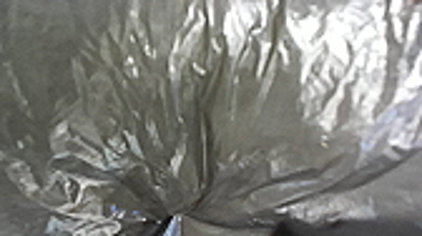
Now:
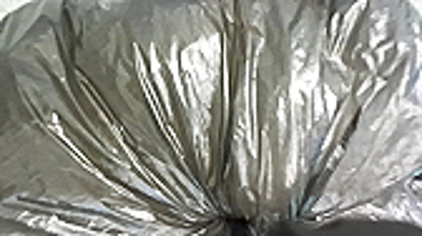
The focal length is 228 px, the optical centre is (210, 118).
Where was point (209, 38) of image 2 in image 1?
out of view
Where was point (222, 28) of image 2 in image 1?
out of view
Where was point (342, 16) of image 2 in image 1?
out of view
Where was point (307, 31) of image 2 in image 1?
out of view
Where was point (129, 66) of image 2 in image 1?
out of view
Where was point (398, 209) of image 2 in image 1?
out of view
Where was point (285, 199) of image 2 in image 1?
out of view
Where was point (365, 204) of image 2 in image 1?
out of view
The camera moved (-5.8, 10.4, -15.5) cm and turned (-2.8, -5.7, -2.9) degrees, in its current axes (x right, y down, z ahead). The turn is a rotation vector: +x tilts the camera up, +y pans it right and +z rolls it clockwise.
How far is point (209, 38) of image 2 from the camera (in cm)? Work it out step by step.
In image 1: out of view, so can't triangulate
Depth ≈ 12.7 cm
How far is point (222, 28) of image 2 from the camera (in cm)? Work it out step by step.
In image 1: out of view, so can't triangulate
Depth ≈ 12.7 cm
